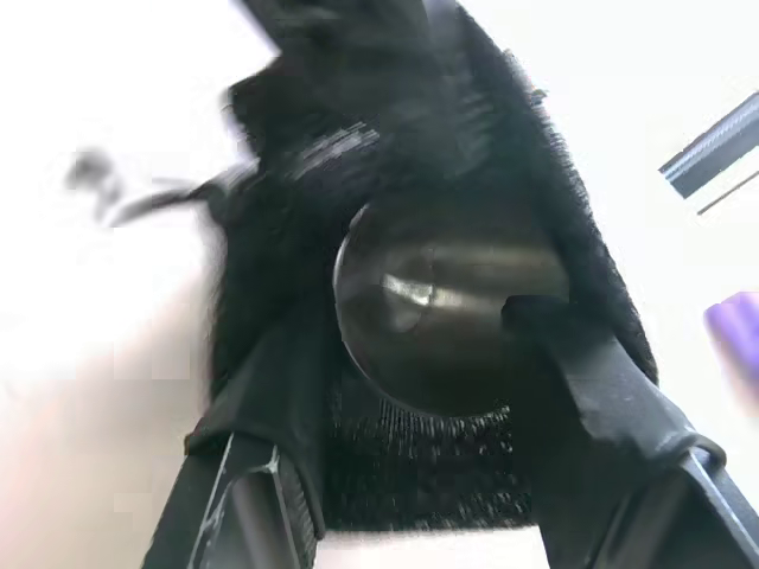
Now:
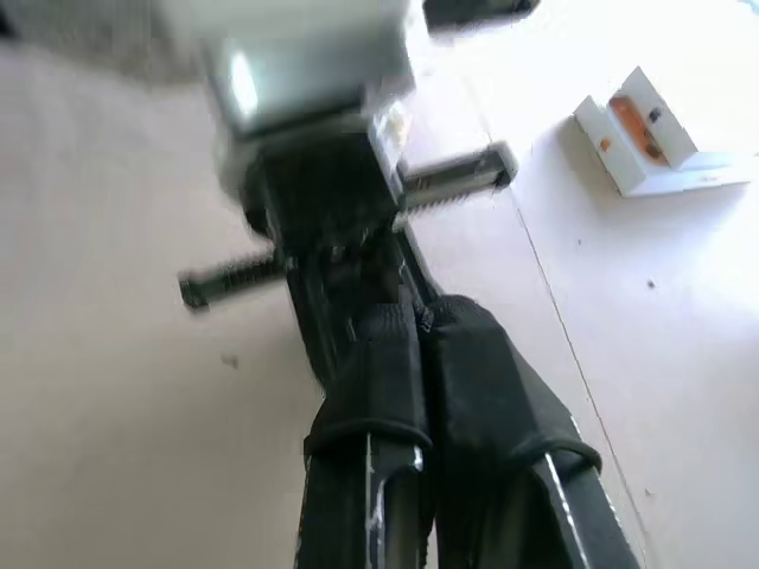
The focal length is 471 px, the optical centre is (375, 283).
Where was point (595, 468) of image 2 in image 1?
on the gripper
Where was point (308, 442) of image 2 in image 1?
on the gripper
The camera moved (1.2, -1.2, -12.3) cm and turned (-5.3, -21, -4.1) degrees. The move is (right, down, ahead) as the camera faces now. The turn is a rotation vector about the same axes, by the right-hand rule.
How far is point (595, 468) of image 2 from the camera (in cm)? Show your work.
Match in image 1: it moves with the camera, so can't triangulate
Depth ~ 5.9 cm
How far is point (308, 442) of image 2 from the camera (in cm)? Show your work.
Match in image 1: it moves with the camera, so can't triangulate
Depth ~ 6.2 cm
